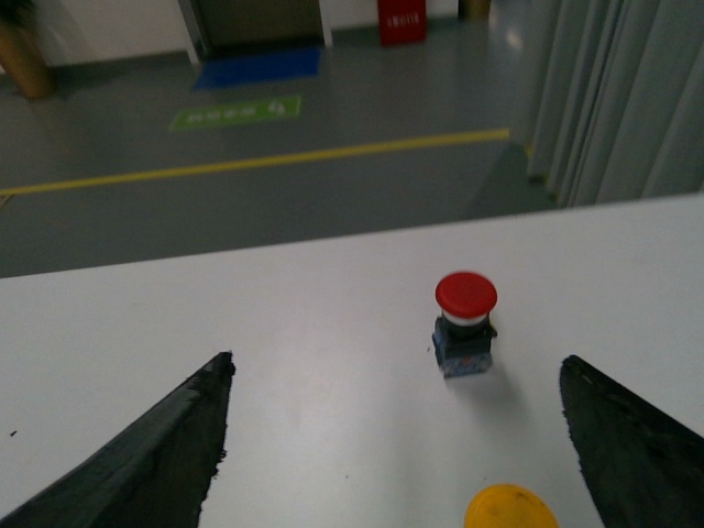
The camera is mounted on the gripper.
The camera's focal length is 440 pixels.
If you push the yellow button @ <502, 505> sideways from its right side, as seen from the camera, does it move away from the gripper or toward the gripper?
Toward the gripper.
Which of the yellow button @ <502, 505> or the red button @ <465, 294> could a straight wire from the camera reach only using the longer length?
The red button.
